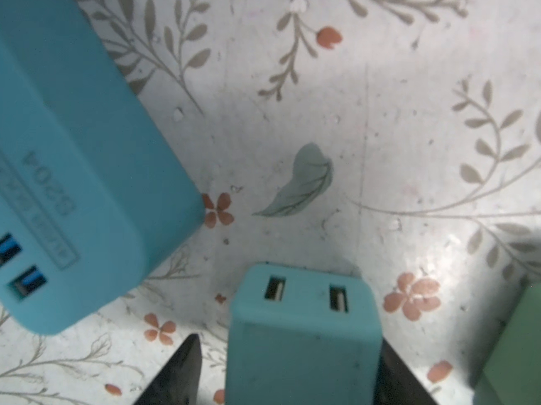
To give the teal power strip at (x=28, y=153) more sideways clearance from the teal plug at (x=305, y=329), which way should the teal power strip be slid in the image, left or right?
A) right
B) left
B
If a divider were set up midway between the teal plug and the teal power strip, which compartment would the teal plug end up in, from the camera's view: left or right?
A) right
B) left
A
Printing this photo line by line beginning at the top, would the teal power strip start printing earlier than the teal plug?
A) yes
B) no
A
